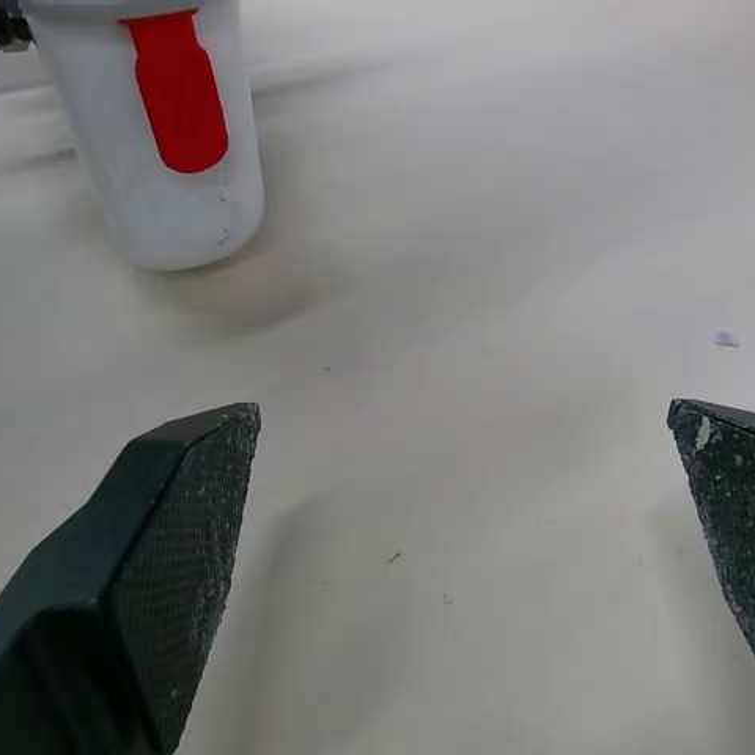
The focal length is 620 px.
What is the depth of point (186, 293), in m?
0.18
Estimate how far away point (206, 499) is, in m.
0.08
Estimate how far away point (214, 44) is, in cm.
15.4
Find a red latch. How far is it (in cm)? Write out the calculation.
Position in the image: (178, 87)
Opposite edges: (143, 101), (216, 83)
Size in the image = √((216 − 143)² + (101 − 83)²) = 75 px
Real size ≈ 1.9 cm
Depth = focal length × real size / size in the image = 620 × 1.9 / 75 = 15.7 cm
